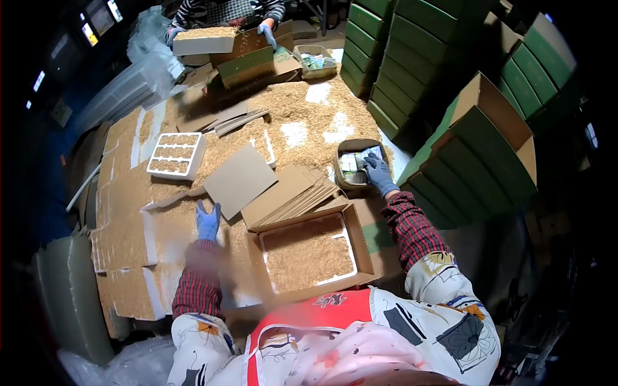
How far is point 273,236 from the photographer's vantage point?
1.756 feet

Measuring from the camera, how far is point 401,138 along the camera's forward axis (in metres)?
0.75

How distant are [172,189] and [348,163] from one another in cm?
68.8

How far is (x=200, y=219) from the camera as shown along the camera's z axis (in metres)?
0.52

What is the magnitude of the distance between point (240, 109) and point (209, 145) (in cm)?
21.2

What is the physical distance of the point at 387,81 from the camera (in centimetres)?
61.0

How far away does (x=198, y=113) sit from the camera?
795 mm

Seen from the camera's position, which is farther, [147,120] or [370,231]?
[147,120]

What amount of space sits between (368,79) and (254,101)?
1.685 ft

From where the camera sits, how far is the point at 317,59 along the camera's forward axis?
90.7 centimetres

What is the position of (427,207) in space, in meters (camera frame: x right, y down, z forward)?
(0.407, 0.049, 0.564)

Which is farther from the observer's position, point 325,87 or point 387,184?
point 325,87

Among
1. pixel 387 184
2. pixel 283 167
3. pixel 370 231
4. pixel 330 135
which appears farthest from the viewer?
pixel 330 135

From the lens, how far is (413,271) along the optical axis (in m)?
0.33

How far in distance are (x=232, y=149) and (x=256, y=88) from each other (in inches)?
13.63

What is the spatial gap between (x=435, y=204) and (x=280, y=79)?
2.831 ft

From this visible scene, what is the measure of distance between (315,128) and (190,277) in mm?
716

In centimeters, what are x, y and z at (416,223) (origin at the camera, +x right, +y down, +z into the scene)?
(26.2, 7.1, 40.9)

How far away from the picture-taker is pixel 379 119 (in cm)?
78.4

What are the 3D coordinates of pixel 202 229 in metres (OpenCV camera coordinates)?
(-0.283, 0.102, 0.488)

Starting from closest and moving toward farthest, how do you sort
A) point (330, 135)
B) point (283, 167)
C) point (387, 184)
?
1. point (387, 184)
2. point (283, 167)
3. point (330, 135)

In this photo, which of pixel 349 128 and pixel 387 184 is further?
pixel 349 128

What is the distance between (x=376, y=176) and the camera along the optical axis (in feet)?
1.78
